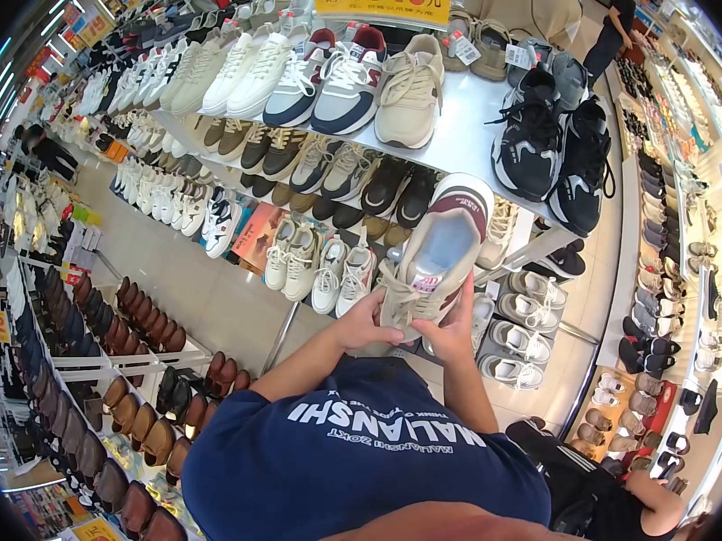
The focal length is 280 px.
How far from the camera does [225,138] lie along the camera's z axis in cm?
82.0

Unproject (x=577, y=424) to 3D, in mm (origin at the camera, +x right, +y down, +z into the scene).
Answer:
(1527, 1105, 1287)

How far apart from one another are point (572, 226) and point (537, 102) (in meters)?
0.207

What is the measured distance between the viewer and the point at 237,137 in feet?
2.679

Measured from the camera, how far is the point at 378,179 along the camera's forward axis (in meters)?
0.699

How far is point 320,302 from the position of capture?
0.986 meters

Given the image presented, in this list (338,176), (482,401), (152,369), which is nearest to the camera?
(482,401)

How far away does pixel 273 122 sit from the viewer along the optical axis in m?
0.419

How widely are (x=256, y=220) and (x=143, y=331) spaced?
51.62 inches

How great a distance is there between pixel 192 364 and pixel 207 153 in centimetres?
128.4

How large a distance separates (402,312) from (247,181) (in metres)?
1.090

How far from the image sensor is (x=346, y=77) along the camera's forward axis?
1.275 ft

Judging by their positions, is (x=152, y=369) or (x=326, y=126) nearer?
(x=326, y=126)

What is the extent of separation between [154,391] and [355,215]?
1.325 meters

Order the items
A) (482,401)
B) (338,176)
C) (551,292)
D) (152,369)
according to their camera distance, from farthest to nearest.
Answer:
(152,369) > (551,292) > (338,176) > (482,401)

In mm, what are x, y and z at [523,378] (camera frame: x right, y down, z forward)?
(577, 389, 814)

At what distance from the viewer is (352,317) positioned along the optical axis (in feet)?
1.441

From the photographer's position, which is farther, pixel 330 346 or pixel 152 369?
pixel 152 369

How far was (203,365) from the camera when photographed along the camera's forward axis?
1.508m

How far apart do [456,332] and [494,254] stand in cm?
34.3

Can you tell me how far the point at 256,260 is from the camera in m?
1.181

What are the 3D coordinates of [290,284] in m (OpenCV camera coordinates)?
(-0.258, 0.051, 1.001)
